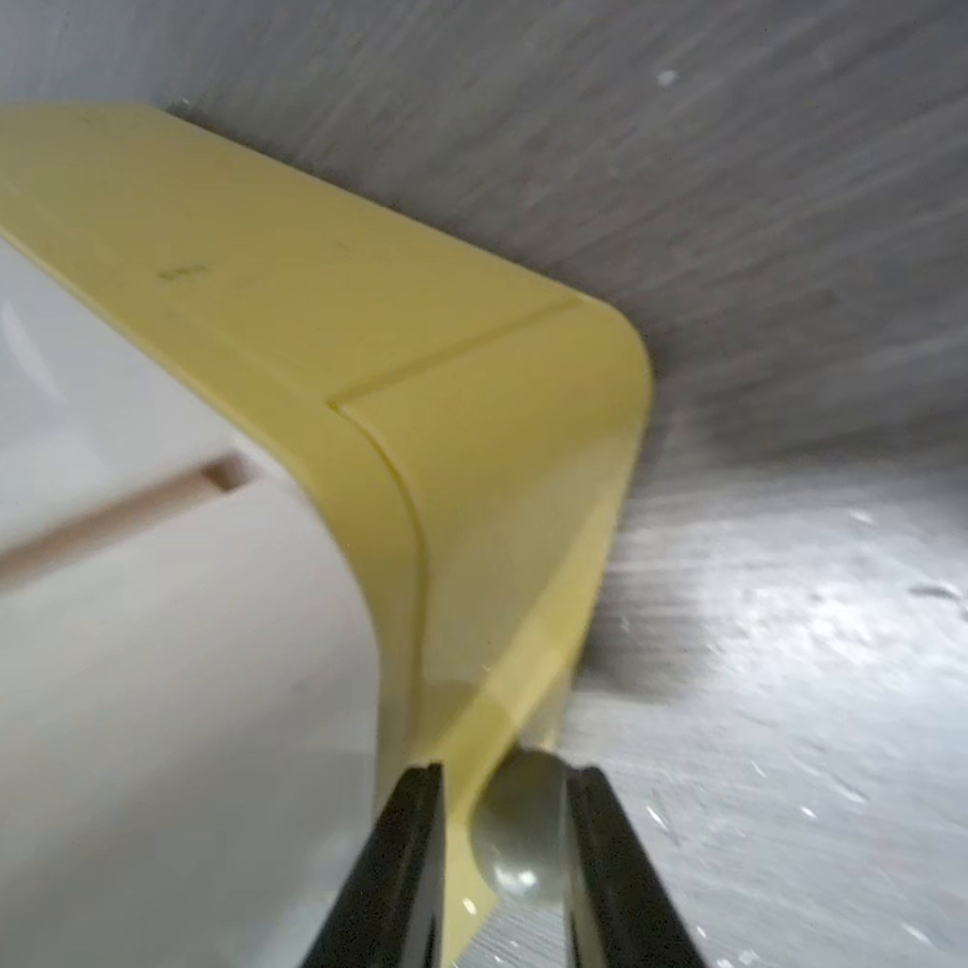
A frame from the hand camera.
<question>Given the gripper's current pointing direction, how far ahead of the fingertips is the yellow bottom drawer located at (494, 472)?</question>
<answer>1.6 centimeters</answer>
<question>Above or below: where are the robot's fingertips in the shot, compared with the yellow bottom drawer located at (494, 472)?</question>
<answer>below</answer>
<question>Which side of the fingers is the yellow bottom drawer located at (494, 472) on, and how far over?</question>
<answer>left by 0.4 centimeters</answer>
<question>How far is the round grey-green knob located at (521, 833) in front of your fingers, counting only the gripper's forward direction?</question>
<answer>1.6 centimeters</answer>
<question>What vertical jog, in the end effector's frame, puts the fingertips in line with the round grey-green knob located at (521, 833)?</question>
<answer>down by 3.3 centimeters</answer>
